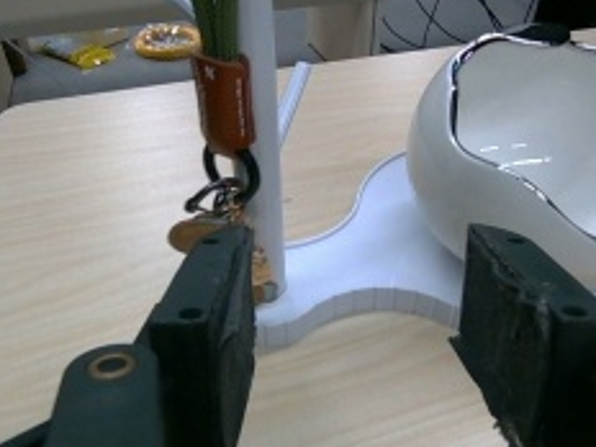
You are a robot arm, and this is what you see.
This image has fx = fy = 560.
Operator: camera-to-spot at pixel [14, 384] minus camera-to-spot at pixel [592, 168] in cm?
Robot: Approx. -5.2 cm
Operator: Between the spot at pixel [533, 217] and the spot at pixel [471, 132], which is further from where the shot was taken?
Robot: The spot at pixel [471, 132]
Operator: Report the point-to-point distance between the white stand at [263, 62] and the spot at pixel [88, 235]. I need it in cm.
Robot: Approx. 18.6 cm
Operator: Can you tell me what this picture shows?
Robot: A dark gripper is open over a light wood-look table, in front of a white stand with a green strap and keyring hanging by its post and a glossy white bowl on the right.
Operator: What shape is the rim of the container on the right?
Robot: Wavy and curved
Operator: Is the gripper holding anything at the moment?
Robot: No, it looks empty
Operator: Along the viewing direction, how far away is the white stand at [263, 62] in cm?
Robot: Approx. 19.6 cm
